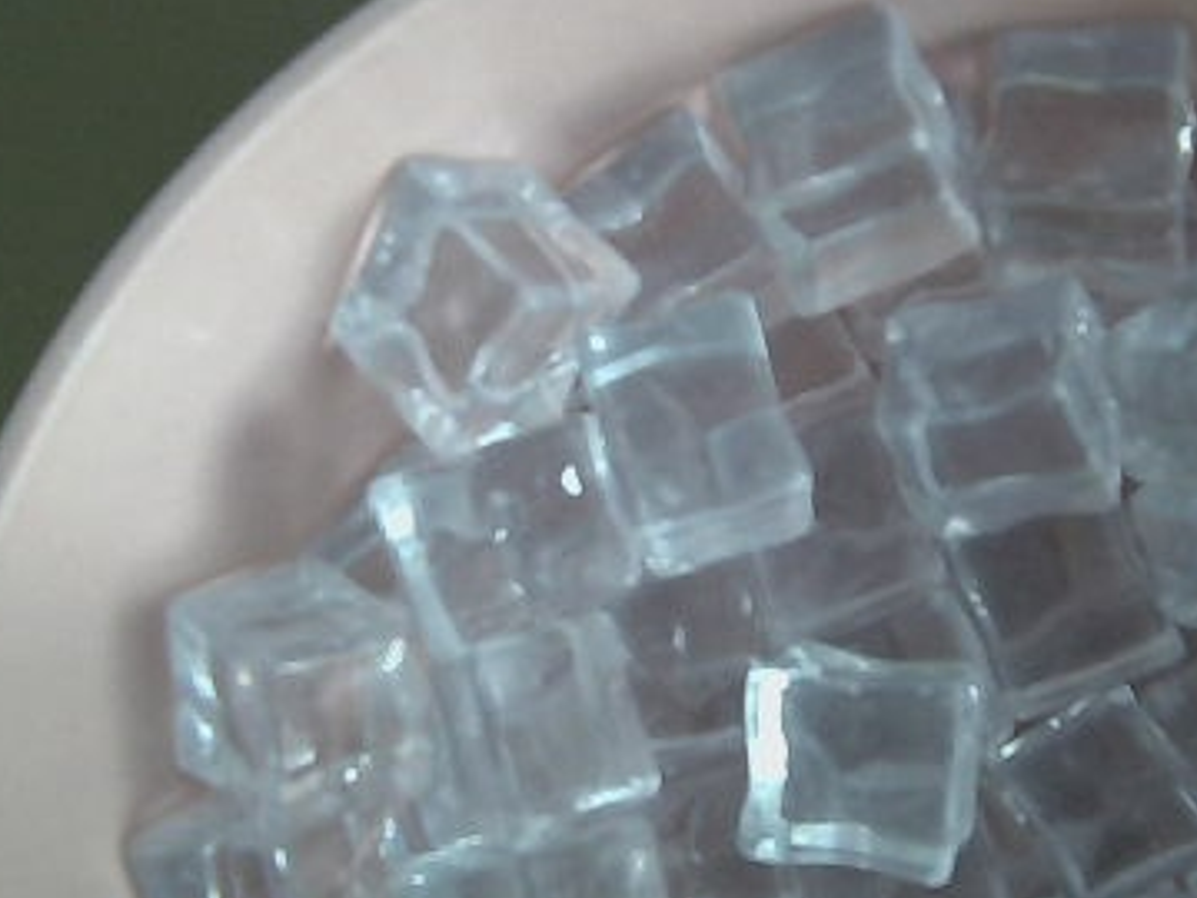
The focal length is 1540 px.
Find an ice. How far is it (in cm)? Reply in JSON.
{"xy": [470, 300], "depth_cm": 16.2}
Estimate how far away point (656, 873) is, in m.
0.176
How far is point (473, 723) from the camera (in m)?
0.169
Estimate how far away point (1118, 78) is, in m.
0.165
